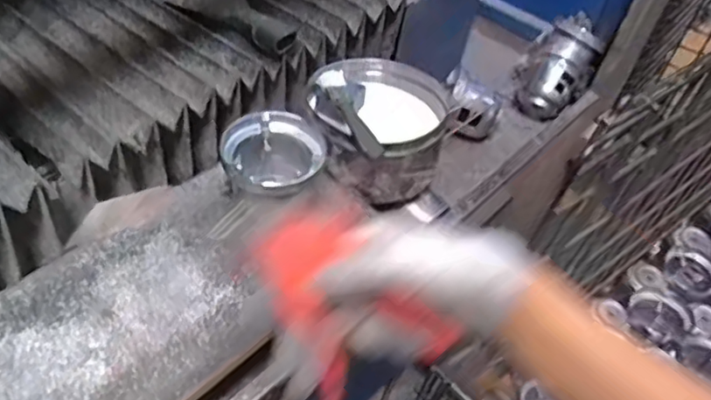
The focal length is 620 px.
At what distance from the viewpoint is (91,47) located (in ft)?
1.973

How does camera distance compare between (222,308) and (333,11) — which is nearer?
(222,308)

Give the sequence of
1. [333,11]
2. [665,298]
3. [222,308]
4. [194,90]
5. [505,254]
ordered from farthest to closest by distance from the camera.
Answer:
[665,298] → [333,11] → [194,90] → [222,308] → [505,254]

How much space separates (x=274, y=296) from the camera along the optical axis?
1.135 feet

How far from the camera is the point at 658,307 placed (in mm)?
955

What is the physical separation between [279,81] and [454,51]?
0.374 m

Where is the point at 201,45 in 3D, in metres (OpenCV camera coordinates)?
(-0.163, -0.162, 0.646)

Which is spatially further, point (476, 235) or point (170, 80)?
point (170, 80)

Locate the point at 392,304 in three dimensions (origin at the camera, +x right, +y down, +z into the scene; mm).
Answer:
(20, 59, 350)

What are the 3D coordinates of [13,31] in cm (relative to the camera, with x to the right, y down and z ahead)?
(-34.8, -17.0, 61.2)

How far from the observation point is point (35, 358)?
1.514 ft

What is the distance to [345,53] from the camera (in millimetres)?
714

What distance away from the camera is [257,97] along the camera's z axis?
627mm

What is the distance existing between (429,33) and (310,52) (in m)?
0.287

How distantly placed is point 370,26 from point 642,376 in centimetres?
48.8

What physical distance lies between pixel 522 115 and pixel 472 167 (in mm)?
126

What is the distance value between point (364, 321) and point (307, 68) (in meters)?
0.377

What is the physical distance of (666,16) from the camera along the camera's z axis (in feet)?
4.628

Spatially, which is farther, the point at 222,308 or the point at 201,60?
the point at 201,60

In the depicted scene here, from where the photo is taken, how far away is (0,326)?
0.476 meters

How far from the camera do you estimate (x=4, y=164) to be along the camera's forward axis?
1.594ft

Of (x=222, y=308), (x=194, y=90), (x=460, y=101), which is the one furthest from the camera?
(x=460, y=101)

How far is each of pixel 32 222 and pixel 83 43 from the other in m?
0.200
